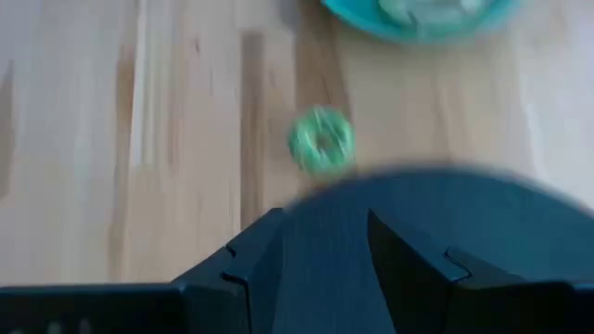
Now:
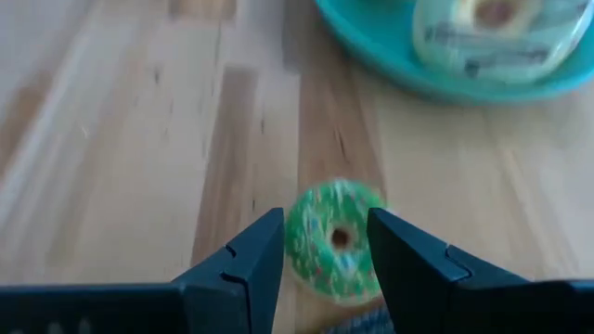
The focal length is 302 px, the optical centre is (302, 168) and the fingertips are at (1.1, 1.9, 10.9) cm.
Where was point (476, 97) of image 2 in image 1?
[420, 42]
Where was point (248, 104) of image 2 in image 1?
[260, 61]
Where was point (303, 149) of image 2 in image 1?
[298, 89]
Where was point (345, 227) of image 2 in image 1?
[323, 136]
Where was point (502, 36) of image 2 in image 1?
out of view
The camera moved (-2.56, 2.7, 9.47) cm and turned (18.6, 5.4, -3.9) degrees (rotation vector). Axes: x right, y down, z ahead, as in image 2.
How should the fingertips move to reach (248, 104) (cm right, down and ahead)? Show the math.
In image 1: (260, 61)
Lens distortion: small
With the camera's turn undone = (260, 61) rotated by (-18.6, -5.4, 3.9) degrees = (238, 159)
Shift in y = 159 - 104 = 55 px
Pixels from centre = 159 - 168 = -9 px
Depth = (focal length * move down - pixels from centre * move ahead) / shift = (302 * 2.7 - (-9) * 9.47) / 55 = (815.4 - (-85.23)) / 55 = 900.63 / 55 = 16.4 cm
Right of the camera = (x - centre x) * depth / focal length = (248 - 302) * 16.4 / 302 = -2.9 cm
Down from the camera = (y - centre y) * depth / focal length = (104 - 168) * 16.4 / 302 = -3.5 cm
Offset = (right, down, depth) - fingertips = (-2.9, -3.5, 16.4) - (1.1, 1.9, 10.9) = (-4.0, -5.4, 5.5) cm
Is that point where the fingertips would close? no
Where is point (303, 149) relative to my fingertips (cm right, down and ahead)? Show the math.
In image 1: (298, 89)
Lens distortion: small
With the camera's turn undone = (298, 89) rotated by (-18.6, -5.4, 3.9) degrees = (272, 188)
Shift in y = 188 - 149 = 39 px
Pixels from centre = 188 - 168 = 20 px
Depth = (focal length * move down - pixels from centre * move ahead) / shift = (302 * 2.7 - 20 * 9.47) / 39 = (815.4 - 189.4) / 39 = 626 / 39 = 16.1 cm
Right of the camera = (x - centre x) * depth / focal length = (303 - 302) * 16.1 / 302 = 0.1 cm
Down from the camera = (y - centre y) * depth / focal length = (149 - 168) * 16.1 / 302 = -1.0 cm
Offset = (right, down, depth) - fingertips = (0.1, -1.0, 16.1) - (1.1, 1.9, 10.9) = (-1.0, -2.9, 5.2) cm
Is that point where the fingertips would close? no
